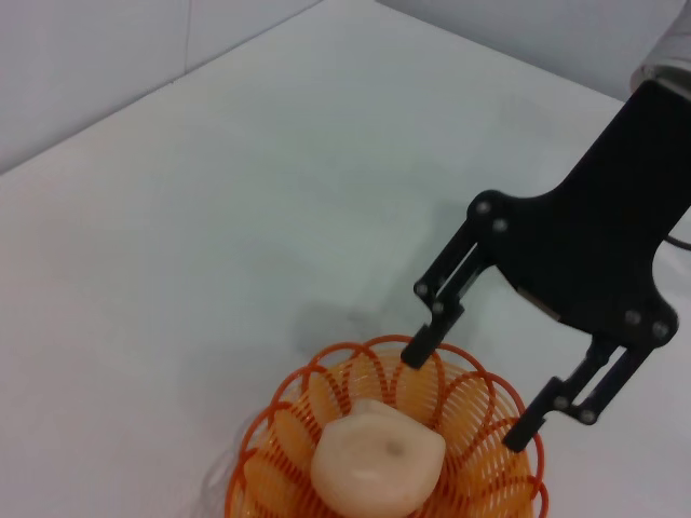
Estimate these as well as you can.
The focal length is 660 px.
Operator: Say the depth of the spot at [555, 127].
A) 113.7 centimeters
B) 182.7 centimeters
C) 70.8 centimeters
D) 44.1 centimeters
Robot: C) 70.8 centimeters
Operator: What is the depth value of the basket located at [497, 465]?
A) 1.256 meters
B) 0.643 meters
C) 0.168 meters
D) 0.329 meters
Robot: D) 0.329 meters
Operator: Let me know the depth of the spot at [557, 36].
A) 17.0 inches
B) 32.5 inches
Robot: B) 32.5 inches
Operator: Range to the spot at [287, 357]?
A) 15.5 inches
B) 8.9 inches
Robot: A) 15.5 inches
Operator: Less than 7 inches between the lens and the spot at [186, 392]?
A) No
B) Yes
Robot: A) No
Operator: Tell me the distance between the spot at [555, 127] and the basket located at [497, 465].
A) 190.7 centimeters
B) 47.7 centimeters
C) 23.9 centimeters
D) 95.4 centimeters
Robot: B) 47.7 centimeters
